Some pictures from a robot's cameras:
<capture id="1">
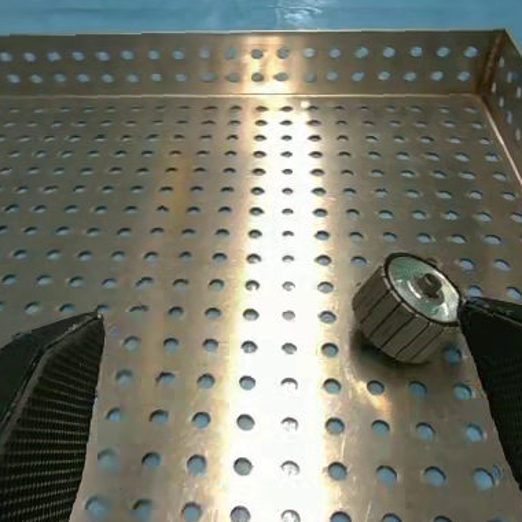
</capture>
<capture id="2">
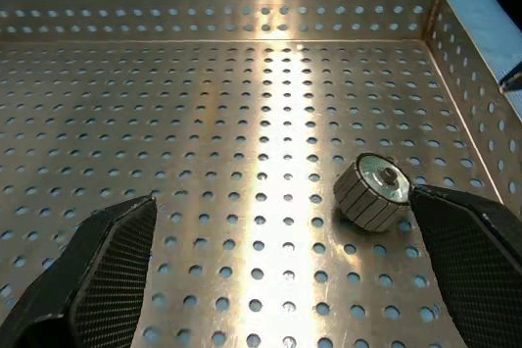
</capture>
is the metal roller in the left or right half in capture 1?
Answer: Right.
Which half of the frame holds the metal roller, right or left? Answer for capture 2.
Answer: Right.
